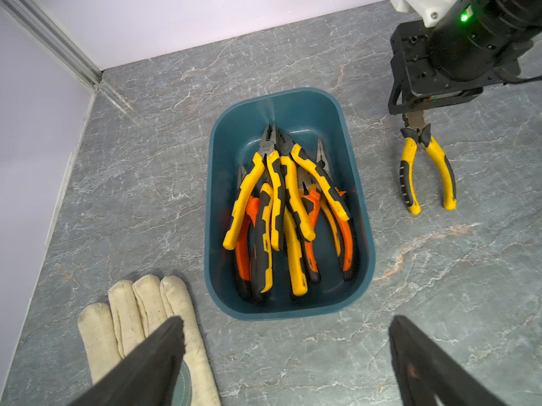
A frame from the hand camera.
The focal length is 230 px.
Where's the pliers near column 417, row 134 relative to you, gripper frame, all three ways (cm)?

14 centimetres right, 4 centimetres up, 18 centimetres forward

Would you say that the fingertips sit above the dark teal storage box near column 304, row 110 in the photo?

no

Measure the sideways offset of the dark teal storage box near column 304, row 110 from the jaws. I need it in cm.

3 centimetres right

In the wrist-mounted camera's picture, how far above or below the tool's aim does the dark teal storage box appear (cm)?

5 centimetres up

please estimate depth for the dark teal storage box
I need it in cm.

31 centimetres

